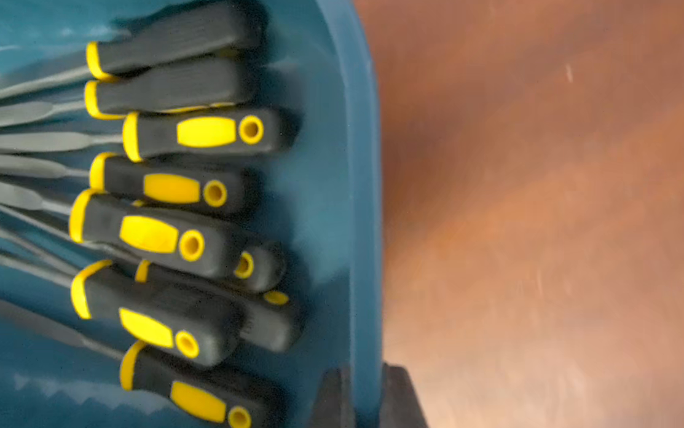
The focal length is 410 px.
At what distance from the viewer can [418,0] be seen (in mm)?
141

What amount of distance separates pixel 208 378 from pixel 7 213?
102 mm

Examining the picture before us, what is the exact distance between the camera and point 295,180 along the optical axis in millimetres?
139

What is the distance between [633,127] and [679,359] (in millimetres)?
74

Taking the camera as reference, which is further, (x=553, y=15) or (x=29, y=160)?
(x=29, y=160)

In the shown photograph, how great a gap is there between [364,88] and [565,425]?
142mm

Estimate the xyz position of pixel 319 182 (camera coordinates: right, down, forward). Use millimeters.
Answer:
(-7, -10, 137)

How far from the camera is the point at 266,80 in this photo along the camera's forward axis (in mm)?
135

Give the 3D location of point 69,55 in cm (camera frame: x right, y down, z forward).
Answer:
(-9.9, -5.4, 14.5)

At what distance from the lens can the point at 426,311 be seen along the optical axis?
156 millimetres

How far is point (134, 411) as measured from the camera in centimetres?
16.0

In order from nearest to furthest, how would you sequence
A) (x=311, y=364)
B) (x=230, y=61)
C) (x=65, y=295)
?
(x=230, y=61), (x=311, y=364), (x=65, y=295)

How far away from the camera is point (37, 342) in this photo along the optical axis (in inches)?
6.64

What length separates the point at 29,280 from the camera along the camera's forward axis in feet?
0.547

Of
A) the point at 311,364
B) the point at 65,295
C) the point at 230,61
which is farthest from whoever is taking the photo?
the point at 65,295

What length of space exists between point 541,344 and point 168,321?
125 millimetres

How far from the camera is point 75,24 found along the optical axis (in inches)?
5.52

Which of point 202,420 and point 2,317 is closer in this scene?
point 202,420

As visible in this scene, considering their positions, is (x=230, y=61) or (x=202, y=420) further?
(x=202, y=420)

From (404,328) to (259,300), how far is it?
2.22 inches

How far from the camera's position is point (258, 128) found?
12.7 cm

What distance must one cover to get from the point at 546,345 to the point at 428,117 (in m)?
0.085

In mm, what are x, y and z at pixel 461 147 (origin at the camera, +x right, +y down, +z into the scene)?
(43, -23, 146)
